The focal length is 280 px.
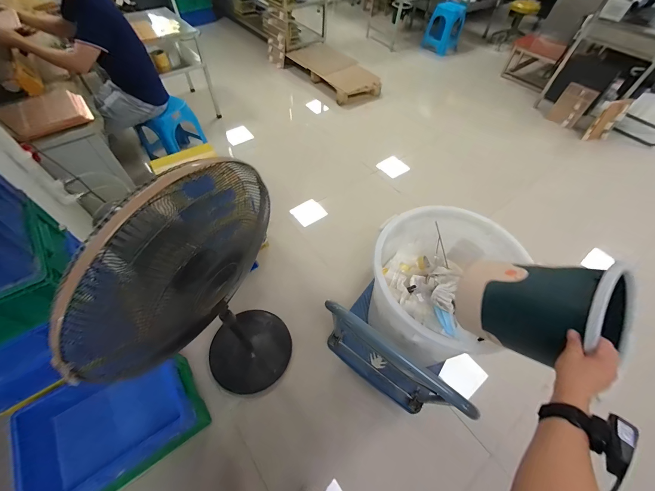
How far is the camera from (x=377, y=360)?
1199 mm

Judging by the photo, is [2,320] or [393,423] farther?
[393,423]

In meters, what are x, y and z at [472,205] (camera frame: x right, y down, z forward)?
(1.301, -0.357, 2.480)

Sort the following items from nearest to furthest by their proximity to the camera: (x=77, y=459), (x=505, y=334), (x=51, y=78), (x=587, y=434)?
1. (x=587, y=434)
2. (x=505, y=334)
3. (x=77, y=459)
4. (x=51, y=78)

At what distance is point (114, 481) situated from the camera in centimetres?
93.7

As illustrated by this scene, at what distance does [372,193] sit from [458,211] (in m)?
1.65

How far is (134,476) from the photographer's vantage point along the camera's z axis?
3.263ft

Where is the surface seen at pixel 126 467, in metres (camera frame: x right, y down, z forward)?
(-0.665, 0.733, 0.915)

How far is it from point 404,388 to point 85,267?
3.818 ft

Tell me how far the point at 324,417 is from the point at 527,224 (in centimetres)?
205.1

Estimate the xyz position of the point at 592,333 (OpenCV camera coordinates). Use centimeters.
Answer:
(43.6, 14.6, 45.7)

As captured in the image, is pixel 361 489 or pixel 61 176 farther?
pixel 361 489

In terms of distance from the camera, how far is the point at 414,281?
1.03 metres

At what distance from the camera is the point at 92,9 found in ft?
4.19

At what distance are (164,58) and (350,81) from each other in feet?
4.99

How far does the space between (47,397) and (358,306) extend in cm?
117.2

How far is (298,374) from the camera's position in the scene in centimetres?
132.0

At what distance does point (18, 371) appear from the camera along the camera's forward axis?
0.81 meters

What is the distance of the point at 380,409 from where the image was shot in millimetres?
1259

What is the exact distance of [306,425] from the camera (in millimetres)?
1222

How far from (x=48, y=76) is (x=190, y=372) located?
4.789ft

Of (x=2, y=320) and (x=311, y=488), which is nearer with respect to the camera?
(x=2, y=320)

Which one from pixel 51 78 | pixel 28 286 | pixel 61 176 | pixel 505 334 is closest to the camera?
pixel 505 334
